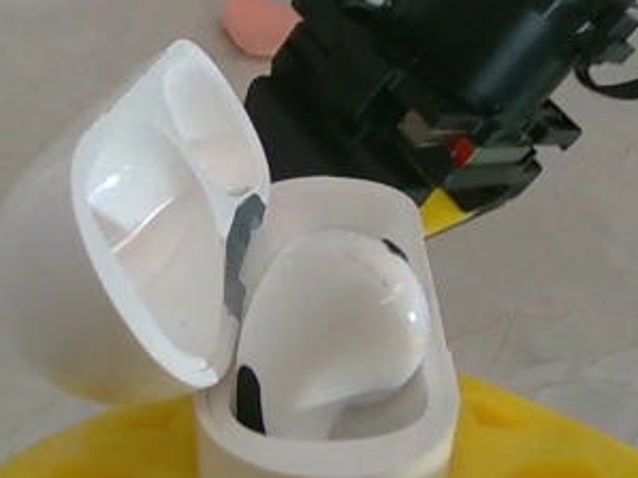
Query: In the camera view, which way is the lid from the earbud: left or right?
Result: left
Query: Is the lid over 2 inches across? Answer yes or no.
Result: no
